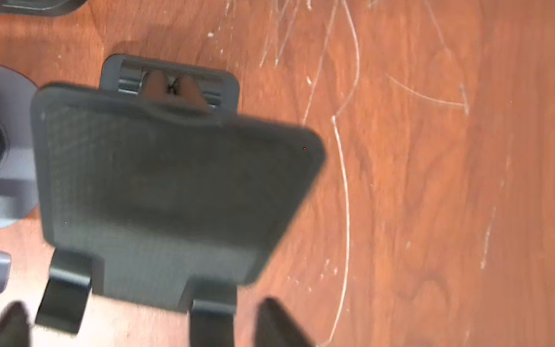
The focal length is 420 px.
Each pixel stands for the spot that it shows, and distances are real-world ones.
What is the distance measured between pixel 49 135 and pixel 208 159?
0.127 feet

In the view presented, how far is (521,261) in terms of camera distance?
10.98 inches

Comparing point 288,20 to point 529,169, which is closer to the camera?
point 288,20

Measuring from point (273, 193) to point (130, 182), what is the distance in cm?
3.6

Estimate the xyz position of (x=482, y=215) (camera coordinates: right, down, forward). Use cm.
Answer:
(9.9, 1.6, 26.8)

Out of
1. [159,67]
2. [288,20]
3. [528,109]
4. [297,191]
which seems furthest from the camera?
[528,109]

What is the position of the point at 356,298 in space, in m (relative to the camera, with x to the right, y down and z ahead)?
(0.036, 0.059, 0.259)

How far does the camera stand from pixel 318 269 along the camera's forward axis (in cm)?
25.0

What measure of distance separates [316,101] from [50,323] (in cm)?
15.8

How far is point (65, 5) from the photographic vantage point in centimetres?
14.4

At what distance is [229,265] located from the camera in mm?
136

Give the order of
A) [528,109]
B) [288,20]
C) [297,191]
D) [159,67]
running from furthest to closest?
[528,109] > [288,20] > [159,67] > [297,191]

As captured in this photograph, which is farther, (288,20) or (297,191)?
(288,20)

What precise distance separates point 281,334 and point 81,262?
0.078 meters

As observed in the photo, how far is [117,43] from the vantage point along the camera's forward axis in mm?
196

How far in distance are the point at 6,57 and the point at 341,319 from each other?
220mm

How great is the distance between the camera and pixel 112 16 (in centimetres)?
19.2

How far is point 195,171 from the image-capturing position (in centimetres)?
10.3

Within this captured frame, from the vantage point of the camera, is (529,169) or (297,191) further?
(529,169)

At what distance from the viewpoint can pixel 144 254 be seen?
0.426 ft

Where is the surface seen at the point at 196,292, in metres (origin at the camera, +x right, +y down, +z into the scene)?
(-0.029, 0.037, 0.149)

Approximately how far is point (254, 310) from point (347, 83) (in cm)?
12.1

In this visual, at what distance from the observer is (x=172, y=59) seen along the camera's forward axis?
20.6 centimetres
